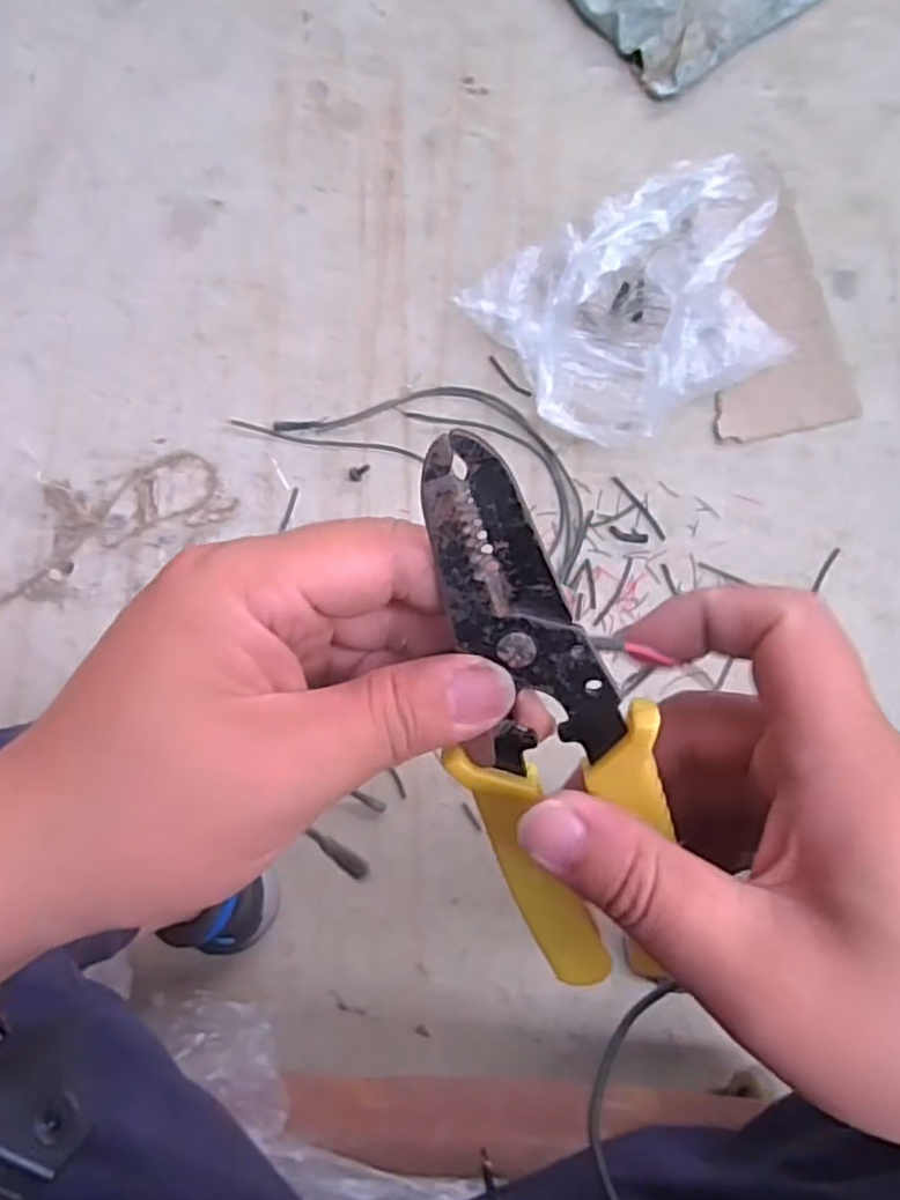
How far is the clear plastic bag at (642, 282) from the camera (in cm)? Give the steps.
Endpoints: (493, 340), (773, 181)
True size ≈ 31.8 cm
Size in the image = √((773 − 493)² + (340 − 181)²) = 322 px
Focal length ≈ 760 px
Depth = focal length × true size ÷ size in the image = 760 × 31.8 ÷ 322 = 75.1 cm
